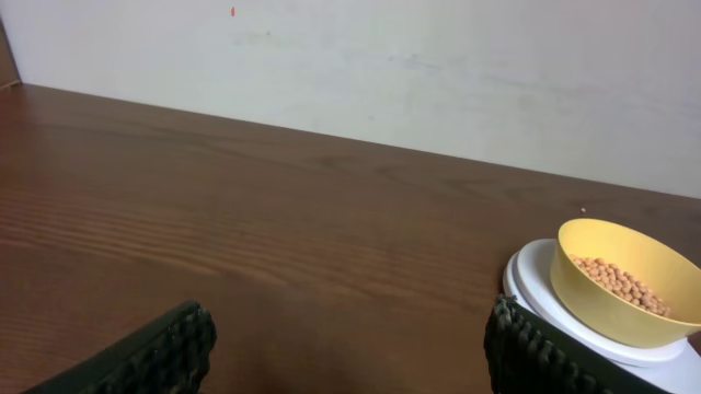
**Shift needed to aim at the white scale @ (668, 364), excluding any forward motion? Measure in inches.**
right 9.9 in; down 6.7 in

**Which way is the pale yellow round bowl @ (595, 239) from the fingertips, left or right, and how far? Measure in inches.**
right 9.2 in

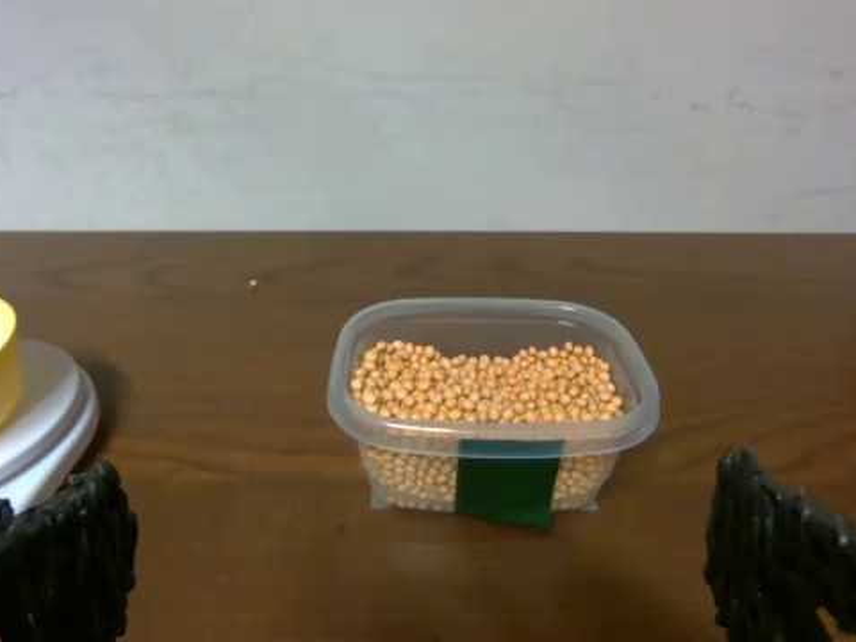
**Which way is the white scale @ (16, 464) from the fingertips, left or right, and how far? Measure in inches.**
left 7.6 in

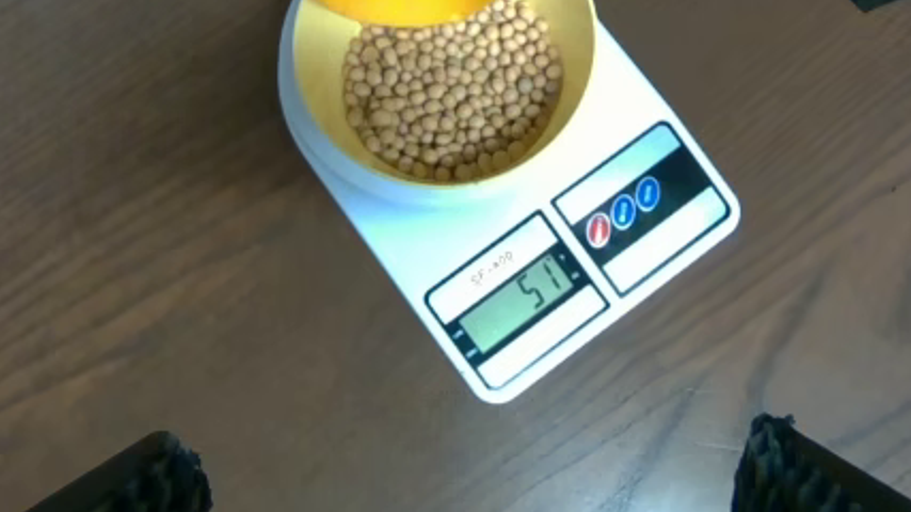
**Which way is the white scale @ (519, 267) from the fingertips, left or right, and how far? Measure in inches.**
right 0.9 in

